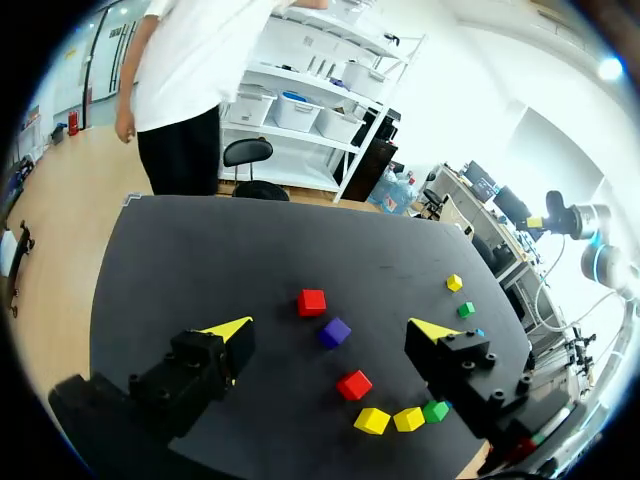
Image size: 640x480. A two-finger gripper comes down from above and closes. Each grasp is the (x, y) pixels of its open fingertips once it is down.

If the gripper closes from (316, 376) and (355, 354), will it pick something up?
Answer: No

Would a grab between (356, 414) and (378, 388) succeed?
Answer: No

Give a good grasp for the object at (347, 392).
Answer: [[329, 400], [368, 372]]

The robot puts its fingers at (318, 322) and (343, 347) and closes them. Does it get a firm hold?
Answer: Yes

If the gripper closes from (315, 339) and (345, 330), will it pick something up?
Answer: Yes

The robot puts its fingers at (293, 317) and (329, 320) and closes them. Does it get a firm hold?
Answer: No

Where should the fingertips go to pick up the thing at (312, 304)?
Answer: [[305, 289], [313, 324]]

